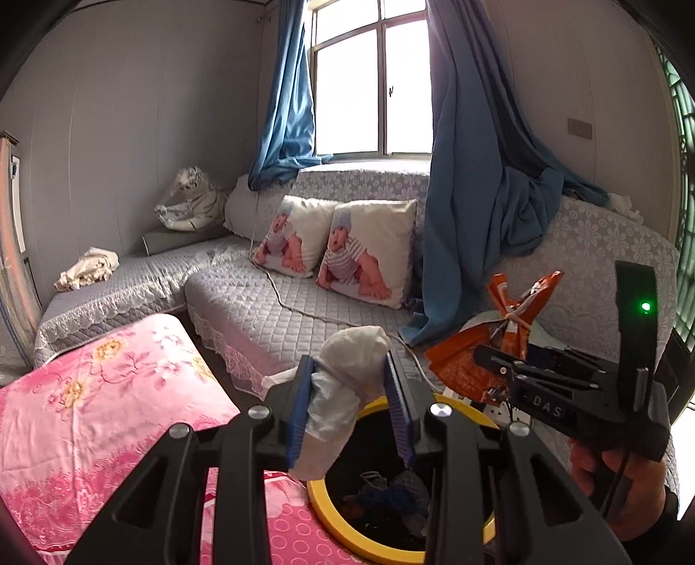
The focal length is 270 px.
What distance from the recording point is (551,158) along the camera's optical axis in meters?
0.714

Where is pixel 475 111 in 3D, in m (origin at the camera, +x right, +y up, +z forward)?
(0.488, 0.705, 0.760)

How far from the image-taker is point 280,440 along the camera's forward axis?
6.9 centimetres

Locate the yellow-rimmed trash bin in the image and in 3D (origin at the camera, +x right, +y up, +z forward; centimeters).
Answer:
(326, 509), at (-2.3, -21.7, 20.7)

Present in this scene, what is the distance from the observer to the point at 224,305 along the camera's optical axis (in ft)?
2.847

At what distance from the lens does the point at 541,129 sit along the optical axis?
0.724m

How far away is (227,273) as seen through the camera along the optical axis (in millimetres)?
1165

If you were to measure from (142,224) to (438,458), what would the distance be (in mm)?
2375

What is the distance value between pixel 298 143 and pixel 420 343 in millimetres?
1627

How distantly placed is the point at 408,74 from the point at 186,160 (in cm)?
182.7

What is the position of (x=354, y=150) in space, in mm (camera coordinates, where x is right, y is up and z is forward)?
(39, 1020, 1687)

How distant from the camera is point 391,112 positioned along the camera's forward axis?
1404 millimetres

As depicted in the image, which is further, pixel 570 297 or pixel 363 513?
pixel 570 297

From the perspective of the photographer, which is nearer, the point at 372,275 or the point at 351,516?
the point at 351,516

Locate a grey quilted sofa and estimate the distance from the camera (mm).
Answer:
(269, 304), 883 mm

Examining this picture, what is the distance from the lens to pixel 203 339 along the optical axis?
1.055 metres

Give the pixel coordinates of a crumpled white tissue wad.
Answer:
(348, 374)

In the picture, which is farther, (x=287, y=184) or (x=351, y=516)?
(x=287, y=184)

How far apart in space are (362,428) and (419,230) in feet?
2.441

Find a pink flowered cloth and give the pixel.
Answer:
(100,404)

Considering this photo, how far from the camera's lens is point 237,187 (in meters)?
1.928
